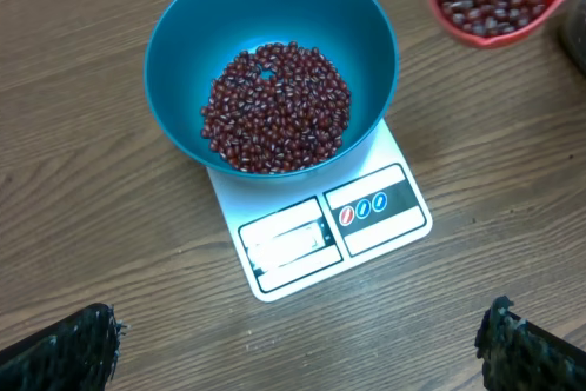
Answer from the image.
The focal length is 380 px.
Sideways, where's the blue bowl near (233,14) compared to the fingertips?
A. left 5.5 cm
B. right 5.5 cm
A

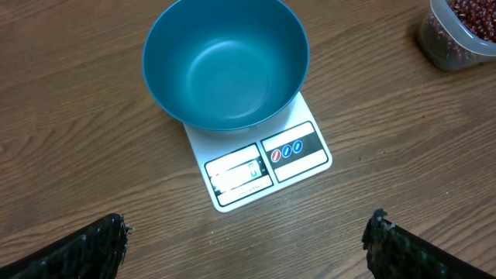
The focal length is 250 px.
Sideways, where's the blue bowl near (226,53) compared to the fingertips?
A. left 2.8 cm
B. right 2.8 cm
A

